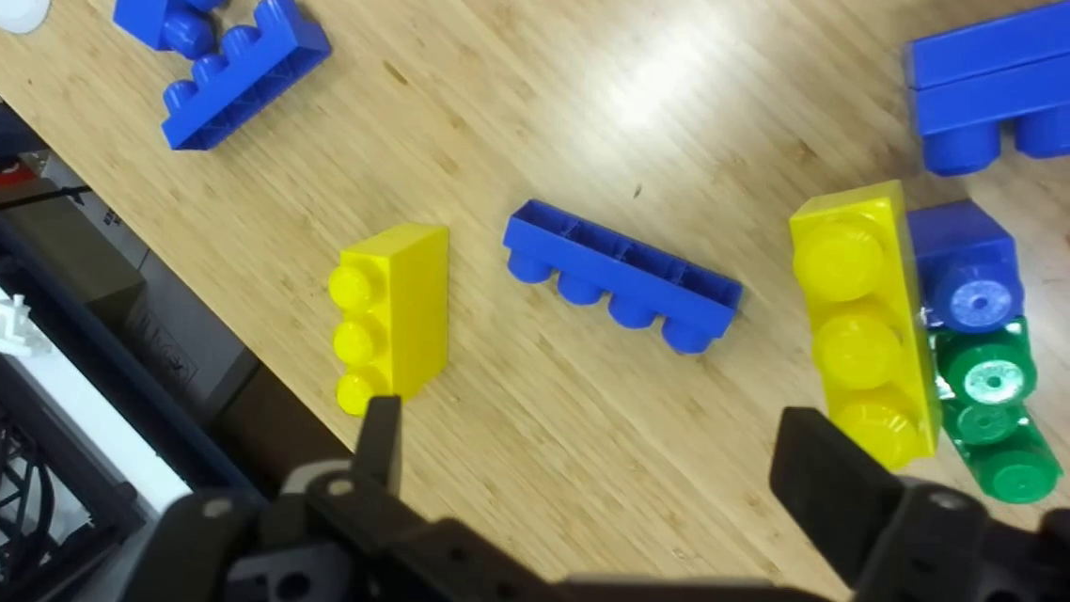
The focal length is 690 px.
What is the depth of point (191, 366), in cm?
81.2
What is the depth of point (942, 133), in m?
0.285
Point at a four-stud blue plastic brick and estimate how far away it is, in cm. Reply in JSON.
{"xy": [619, 277], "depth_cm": 38.0}
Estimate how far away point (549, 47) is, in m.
0.379
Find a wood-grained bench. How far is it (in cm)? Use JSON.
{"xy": [525, 113], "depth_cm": 40.0}
